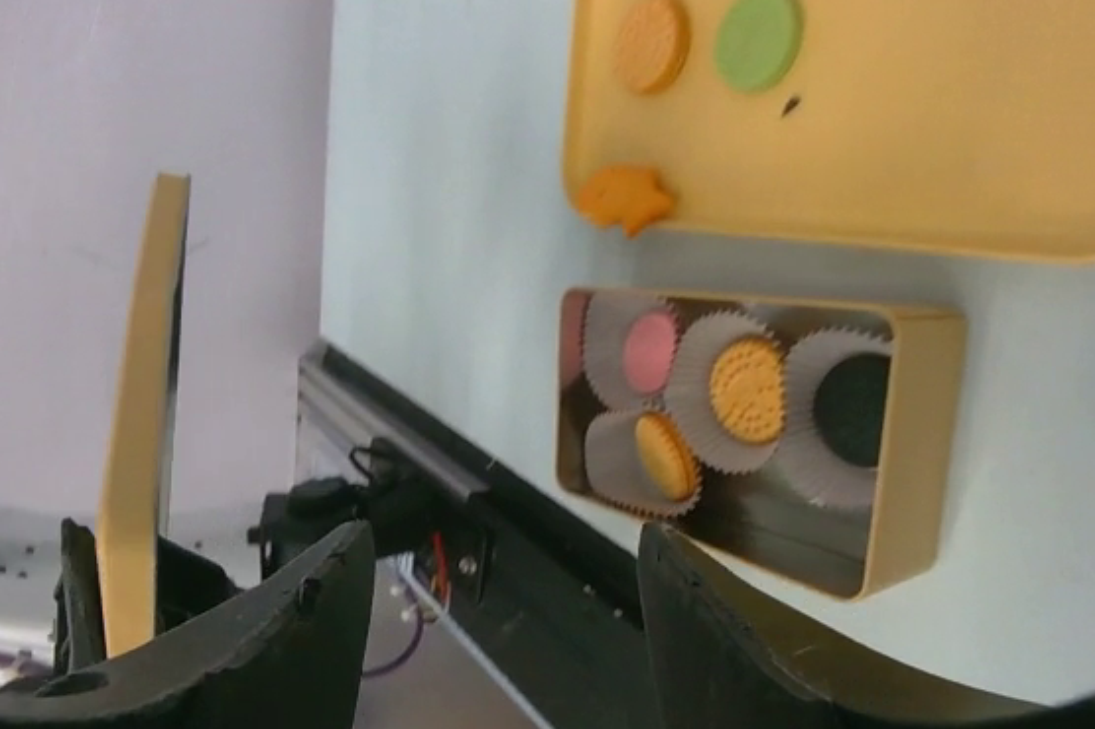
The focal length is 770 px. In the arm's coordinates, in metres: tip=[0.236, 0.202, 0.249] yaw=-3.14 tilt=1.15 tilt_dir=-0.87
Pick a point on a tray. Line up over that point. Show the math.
Tray: pixel (938, 105)
Spot straight below the gripper: (1033, 436)
Offset right in the image ~ -0.038 m
Offset up in the image ~ 0.124 m
Image right, in the arm's axes = (cos(yaw), sin(yaw)) = (cos(-3.14), sin(-3.14)) = (-1.000, -0.002)
Image up, in the arm's axes = (-sin(yaw), cos(yaw)) = (0.002, -1.000)
Move = offset right * image right + offset up * image up = -0.038 * (-1.000, -0.002) + 0.124 * (0.002, -1.000) = (0.038, -0.124) m
Goal = tip + move = (0.236, 0.202) + (0.038, -0.124) = (0.274, 0.078) m
Length of the move = sqrt(0.038**2 + (-0.124)**2) = 0.130 m
Lined up before the move (within 0.02 m)? 0.130 >= 0.02, so no
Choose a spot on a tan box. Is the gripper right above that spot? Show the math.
Tan box: pixel (912, 452)
Spot straight below the gripper: (1033, 436)
Offset right in the image ~ -0.028 m
Offset up in the image ~ -0.007 m
Image right, in the arm's axes = (cos(yaw), sin(yaw)) = (cos(-3.14), sin(-3.14)) = (-1.000, -0.002)
Image up, in the arm's axes = (-sin(yaw), cos(yaw)) = (0.002, -1.000)
Move = offset right * image right + offset up * image up = -0.028 * (-1.000, -0.002) + (-0.007) * (0.002, -1.000) = (0.028, 0.007) m
Goal = tip + move = (0.236, 0.202) + (0.028, 0.007) = (0.264, 0.209) m
Length of the move = sqrt(0.028**2 + 0.007**2) = 0.029 m
Lined up (within 0.02 m)? 0.029 >= 0.02, so no
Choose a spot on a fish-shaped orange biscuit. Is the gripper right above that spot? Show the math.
Fish-shaped orange biscuit: pixel (625, 198)
Spot straight below the gripper: (1033, 436)
Offset right in the image ~ -0.190 m
Offset up in the image ~ 0.110 m
Image right, in the arm's axes = (cos(yaw), sin(yaw)) = (cos(-3.14), sin(-3.14)) = (-1.000, -0.002)
Image up, in the arm's axes = (-sin(yaw), cos(yaw)) = (0.002, -1.000)
Move = offset right * image right + offset up * image up = -0.190 * (-1.000, -0.002) + 0.110 * (0.002, -1.000) = (0.190, -0.110) m
Goal = tip + move = (0.236, 0.202) + (0.190, -0.110) = (0.426, 0.092) m
Length of the move = sqrt(0.190**2 + (-0.110)**2) = 0.220 m
Lined up (within 0.02 m)? 0.220 >= 0.02, so no
